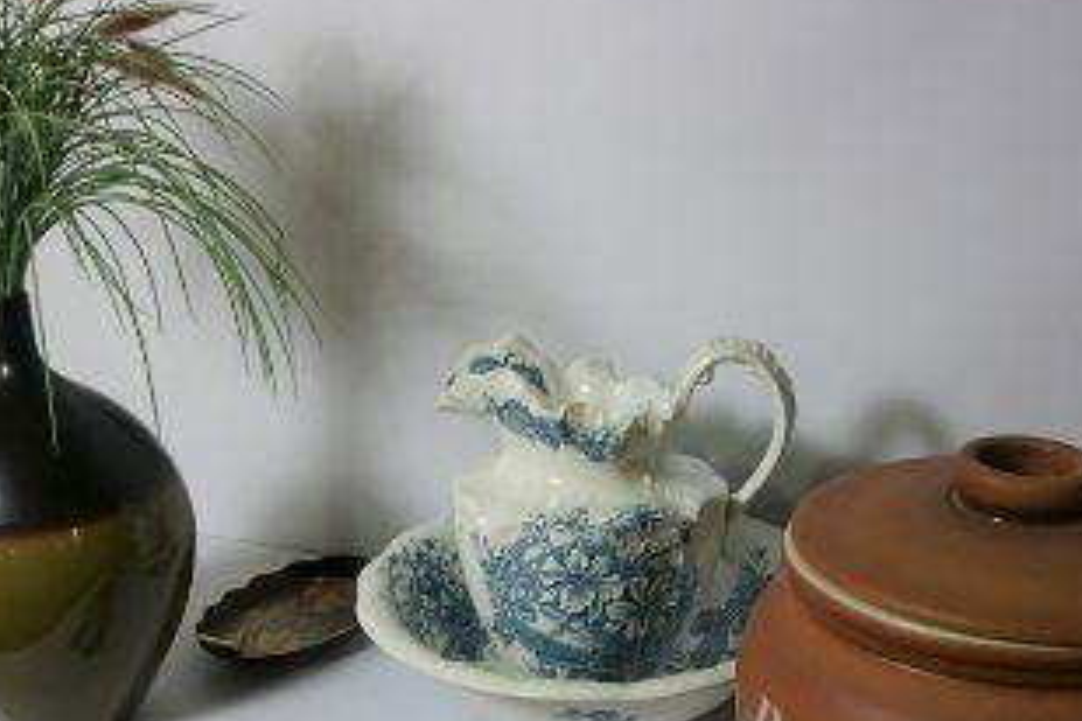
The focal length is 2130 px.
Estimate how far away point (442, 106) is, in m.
1.662
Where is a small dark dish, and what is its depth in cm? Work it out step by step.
Position in the image: (285, 610)
Endpoints: (197, 642), (365, 561)
Span in pixels = √((365 − 197)² + (642 − 561)²) = 187 px
True span ≈ 14.9 cm
Distance from the camera = focal length × true span ÷ span in pixels = 2130 × 14.9 ÷ 187 = 169.7 cm
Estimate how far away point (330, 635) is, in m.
1.658
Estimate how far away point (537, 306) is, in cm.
168.5
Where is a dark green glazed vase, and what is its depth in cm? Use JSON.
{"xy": [43, 547], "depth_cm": 145.6}
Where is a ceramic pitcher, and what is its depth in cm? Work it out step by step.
Position in the image: (593, 505)
Endpoints: (565, 677), (607, 362)
Span in pixels = √((607 − 565)² + (677 − 362)²) = 318 px
True span ≈ 22.1 cm
Distance from the camera = focal length × true span ÷ span in pixels = 2130 × 22.1 ÷ 318 = 148.0 cm
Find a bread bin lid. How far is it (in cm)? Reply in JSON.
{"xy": [1024, 554], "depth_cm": 119.9}
